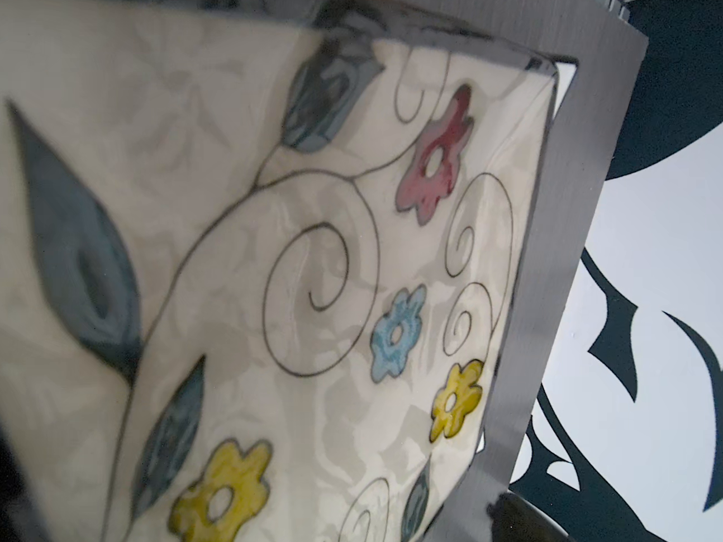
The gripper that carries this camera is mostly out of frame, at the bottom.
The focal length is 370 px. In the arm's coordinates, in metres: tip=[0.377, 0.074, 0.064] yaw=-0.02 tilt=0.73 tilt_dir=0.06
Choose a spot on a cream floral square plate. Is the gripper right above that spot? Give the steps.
Cream floral square plate: at (221, 200)
Going straight down, the gripper lands at: (257, 470)
Offset right in the image ≈ -0.001 m
Offset up in the image ≈ 0.071 m
Image right, in the arm's axes = (cos(yaw), sin(yaw)) = (cos(-0.02), sin(-0.02)) = (1.000, -0.020)
Image up, in the arm's axes = (-sin(yaw), cos(yaw)) = (0.020, 1.000)
Move = offset right × image right + offset up × image up = -0.001 × (1.000, -0.020) + 0.071 × (0.020, 1.000) = (0.000, 0.071) m
Target = tip + move = (0.377, 0.074) + (0.000, 0.071) = (0.377, 0.145) m
Length of the move = √(0.000² + 0.071²) = 0.071 m
Lined up (within 0.02 m)? 0.071 ≥ 0.02, so no
